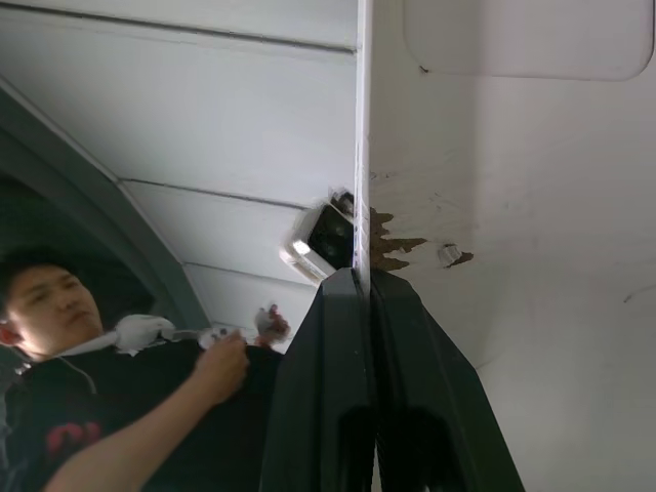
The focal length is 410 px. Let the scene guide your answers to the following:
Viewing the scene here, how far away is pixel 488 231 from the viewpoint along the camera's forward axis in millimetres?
117

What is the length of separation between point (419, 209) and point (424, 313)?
4.8cm

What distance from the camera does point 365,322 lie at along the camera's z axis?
2.94 inches

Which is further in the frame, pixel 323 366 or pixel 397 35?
pixel 397 35

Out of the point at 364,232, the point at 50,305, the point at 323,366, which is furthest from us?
the point at 50,305

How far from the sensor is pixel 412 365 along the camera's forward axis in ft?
0.211

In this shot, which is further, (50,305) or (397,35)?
(50,305)

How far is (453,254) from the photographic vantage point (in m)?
0.116

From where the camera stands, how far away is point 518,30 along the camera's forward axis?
0.413ft

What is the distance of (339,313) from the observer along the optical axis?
0.243 ft

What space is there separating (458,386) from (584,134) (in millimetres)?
101

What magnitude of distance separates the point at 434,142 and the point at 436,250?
3.2 centimetres

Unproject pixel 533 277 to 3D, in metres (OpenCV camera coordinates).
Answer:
(0.061, 0.009, 0.117)

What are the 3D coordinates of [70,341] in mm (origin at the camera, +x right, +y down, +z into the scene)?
(-541, 206, 855)

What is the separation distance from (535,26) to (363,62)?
63 millimetres

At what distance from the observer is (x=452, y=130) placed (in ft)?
0.394

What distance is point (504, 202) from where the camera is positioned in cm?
11.8

